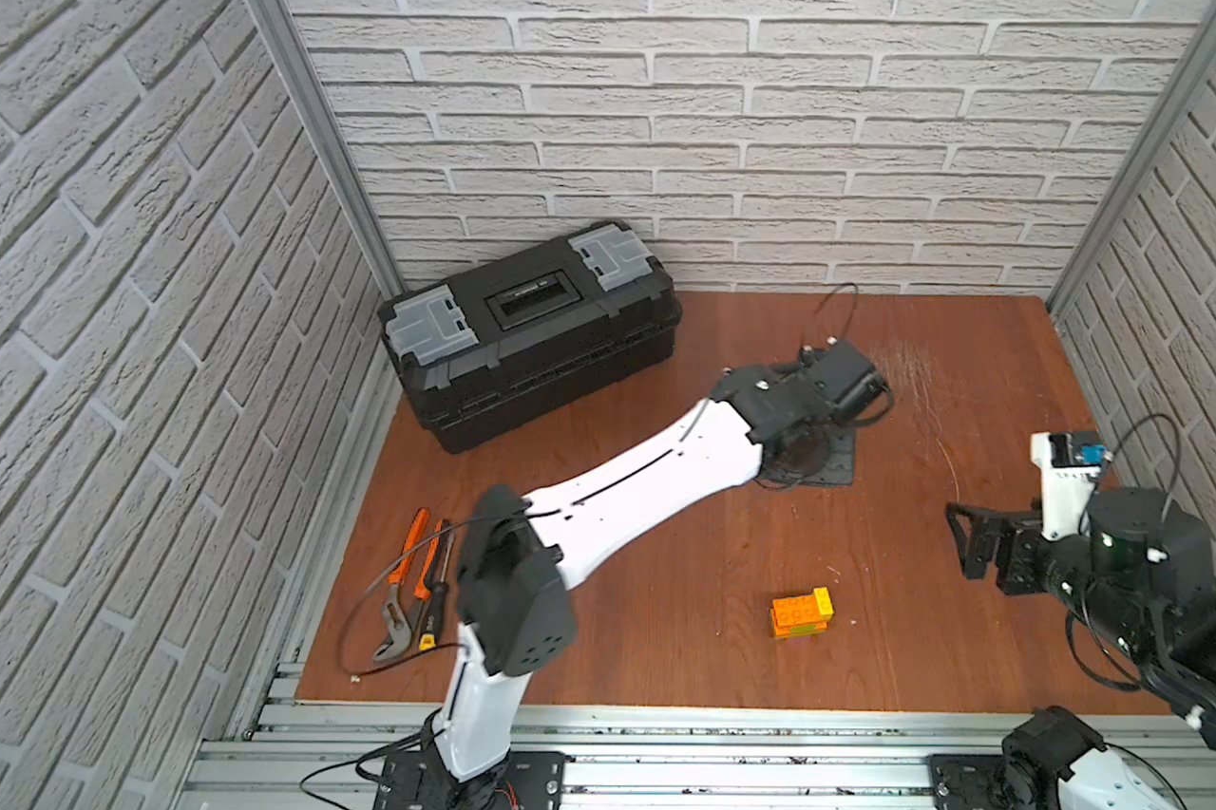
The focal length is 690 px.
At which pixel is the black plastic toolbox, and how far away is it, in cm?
(588, 315), 98.0 cm
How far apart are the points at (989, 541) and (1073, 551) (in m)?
0.065
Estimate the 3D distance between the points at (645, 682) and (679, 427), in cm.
44.1
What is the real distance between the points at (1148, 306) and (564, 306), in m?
0.863
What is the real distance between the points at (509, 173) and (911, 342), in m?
0.717
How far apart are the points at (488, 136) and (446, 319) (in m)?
0.285
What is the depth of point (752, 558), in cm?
93.6
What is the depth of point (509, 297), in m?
0.990
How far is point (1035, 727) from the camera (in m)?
0.683
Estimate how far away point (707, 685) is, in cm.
82.8
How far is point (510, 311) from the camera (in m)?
0.972
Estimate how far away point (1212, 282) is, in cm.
89.8
